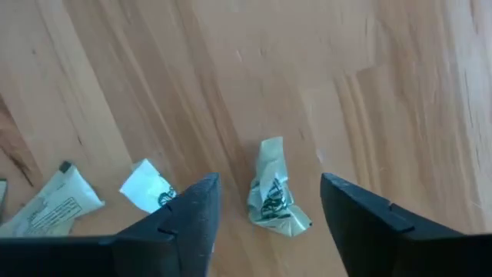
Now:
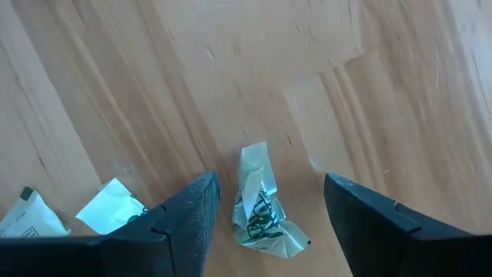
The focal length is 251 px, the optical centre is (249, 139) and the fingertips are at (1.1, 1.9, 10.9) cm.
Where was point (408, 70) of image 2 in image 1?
[410, 84]
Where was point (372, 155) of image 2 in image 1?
[371, 155]
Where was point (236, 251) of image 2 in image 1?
[249, 229]
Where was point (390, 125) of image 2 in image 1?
[389, 132]
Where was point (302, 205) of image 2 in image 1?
[308, 191]
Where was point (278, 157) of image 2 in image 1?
[291, 149]
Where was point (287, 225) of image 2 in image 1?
[294, 209]
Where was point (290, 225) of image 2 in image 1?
[296, 209]
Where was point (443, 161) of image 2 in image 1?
[429, 163]
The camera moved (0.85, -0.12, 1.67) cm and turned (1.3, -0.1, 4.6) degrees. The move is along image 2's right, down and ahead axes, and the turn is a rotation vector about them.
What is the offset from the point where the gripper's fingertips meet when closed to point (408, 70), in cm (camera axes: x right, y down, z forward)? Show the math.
Match in image 1: (410, 84)
Lens distortion: small
With the camera's turn undone = (410, 84) rotated by (-1.3, 0.1, -4.6) degrees = (405, 77)
Shift in y = 77 - 70 = 7 px, too small to triangulate
Estimated depth: about 9.2 cm
Right of the camera = (x - centre x) * depth / focal length = (408 - 249) * 9.2 / 251 = 5.8 cm
Down from the camera = (y - centre y) * depth / focal length = (70 - 139) * 9.2 / 251 = -2.5 cm
Offset = (right, down, depth) - fingertips = (5.8, -2.5, 9.2) - (1.1, 1.9, 10.9) = (4.7, -4.4, -1.7) cm
Between the fingers? no
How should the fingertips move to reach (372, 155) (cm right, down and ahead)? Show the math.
Match in image 1: (371, 155)
Lens distortion: small
With the camera's turn undone = (371, 155) rotated by (-1.3, 0.1, -4.6) degrees = (373, 151)
Shift in y = 151 - 155 = -4 px, too small to triangulate
Estimated depth: about 9.6 cm
Right of the camera = (x - centre x) * depth / focal length = (372 - 249) * 9.6 / 251 = 4.7 cm
Down from the camera = (y - centre y) * depth / focal length = (155 - 139) * 9.6 / 251 = 0.6 cm
Offset = (right, down, depth) - fingertips = (4.7, 0.6, 9.6) - (1.1, 1.9, 10.9) = (3.6, -1.3, -1.3) cm
Between the fingers? maybe
